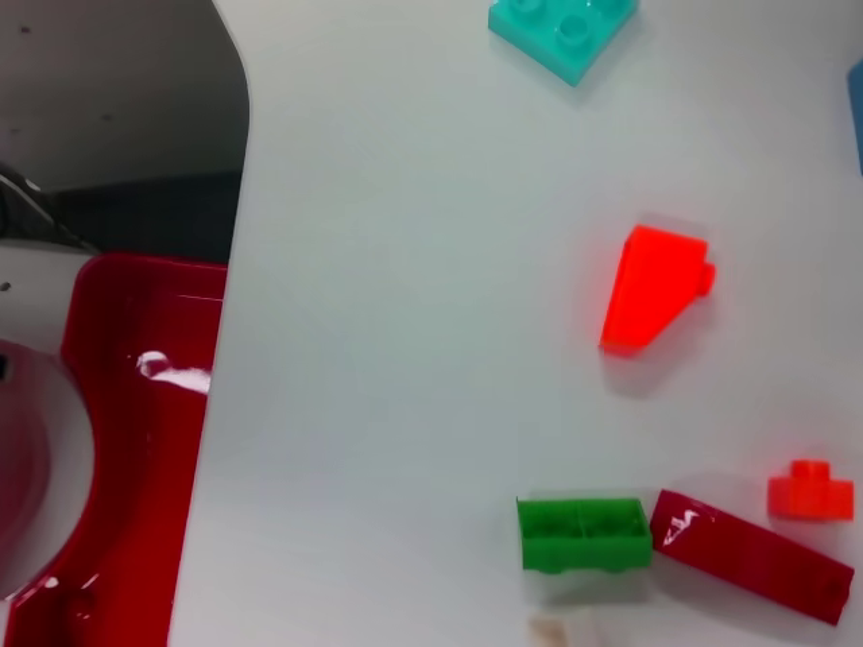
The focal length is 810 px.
1. Do you know how wide the green block @ column 585, row 533 is? Give it in millimeters. Format: JSON
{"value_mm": 17}
2. Determine whether the orange-red block @ column 651, row 287 is narrower than 8 millimetres. Format: JSON
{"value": false}
3. From end to end, how long is the green block @ column 585, row 533? Give it in millimeters. Format: JSON
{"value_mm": 31}
4. Depth estimate for the green block @ column 585, row 533, please. Give it in millimeters. Format: JSON
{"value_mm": 198}
